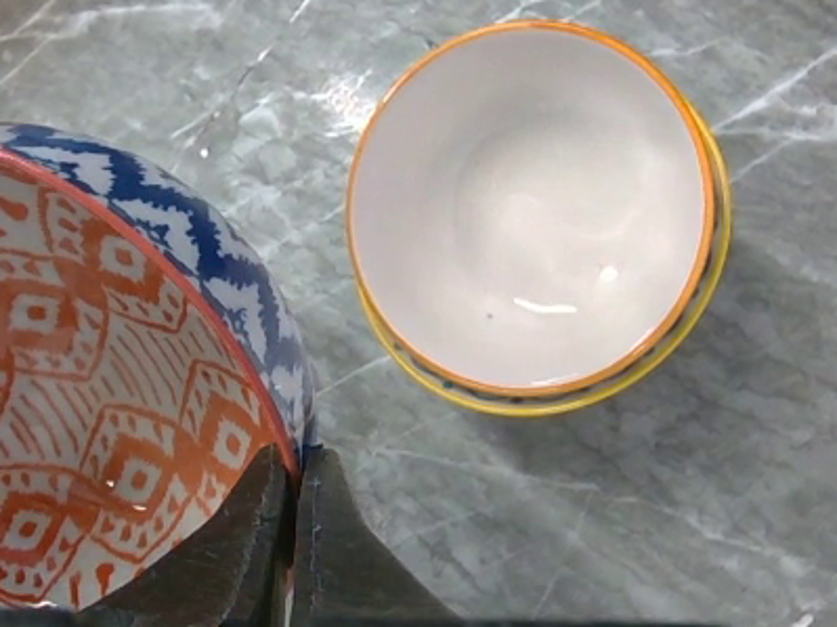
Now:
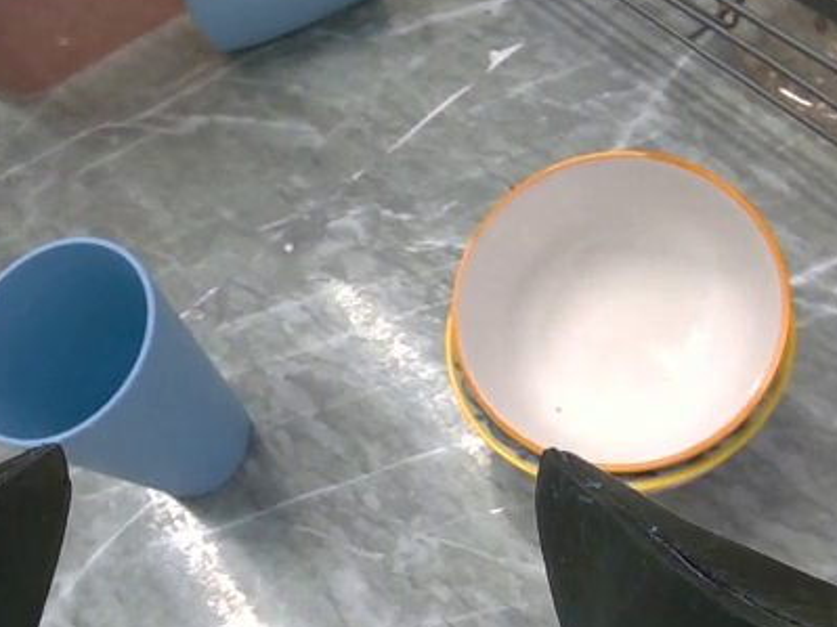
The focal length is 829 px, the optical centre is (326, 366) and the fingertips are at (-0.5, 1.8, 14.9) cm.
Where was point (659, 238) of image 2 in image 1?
[572, 108]
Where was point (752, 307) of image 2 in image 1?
[676, 185]
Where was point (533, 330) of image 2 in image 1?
[450, 230]
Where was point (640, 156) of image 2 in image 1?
[529, 26]
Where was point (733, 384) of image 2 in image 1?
[667, 270]
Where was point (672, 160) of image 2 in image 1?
[563, 25]
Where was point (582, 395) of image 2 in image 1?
[513, 297]
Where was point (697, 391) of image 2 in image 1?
[633, 280]
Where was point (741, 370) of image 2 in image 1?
[673, 253]
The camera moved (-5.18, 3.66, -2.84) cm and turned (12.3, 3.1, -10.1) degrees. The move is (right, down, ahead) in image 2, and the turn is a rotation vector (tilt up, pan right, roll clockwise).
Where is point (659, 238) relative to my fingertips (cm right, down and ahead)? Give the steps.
Same point in image 1: (572, 108)
Lens distortion: small
With the camera's turn undone = (572, 108) rotated by (-12.3, -3.1, 10.1) degrees = (540, 335)
Parallax in x = 540 - 659 = -119 px
Pixels from centre = 540 - 326 = 214 px
Depth = (focal length * move right - pixels from centre * move ahead) / parallax = (829 * (-5.18) - 214 * (-2.84)) / (-119) = (-4294.22 - (-607.76)) / (-119) = -3686.46 / (-119) = 31.0 cm
Right of the camera = (x - centre x) * depth / focal length = (659 - 326) * 31.0 / 829 = 12.5 cm
Down from the camera = (y - centre y) * depth / focal length = (238 - 366) * 31.0 / 829 = -4.8 cm
Offset = (right, down, depth) - fingertips = (12.5, -4.8, 31.0) - (-0.5, 1.8, 14.9) = (13.0, -6.6, 16.1) cm
Would closing now pinch that exact spot? no
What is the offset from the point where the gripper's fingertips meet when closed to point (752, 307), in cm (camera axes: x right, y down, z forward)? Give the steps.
Same point in image 1: (676, 185)
Lens distortion: small
With the camera's turn undone = (676, 185) rotated by (-12.3, -3.1, 10.1) degrees = (629, 424)
Parallax in x = 629 - 752 = -123 px
Pixels from centre = 629 - 326 = 303 px
Depth = (focal length * move right - pixels from centre * move ahead) / parallax = (829 * (-5.18) - 303 * (-2.84)) / (-123) = (-4294.22 - (-860.52)) / (-123) = -3433.7 / (-123) = 27.9 cm
Right of the camera: about 14.5 cm
Down from the camera: about -2.0 cm
Offset = (right, down, depth) - fingertips = (14.5, -2.0, 27.9) - (-0.5, 1.8, 14.9) = (15.0, -3.8, 13.0) cm
Would closing now pinch that exact spot? no
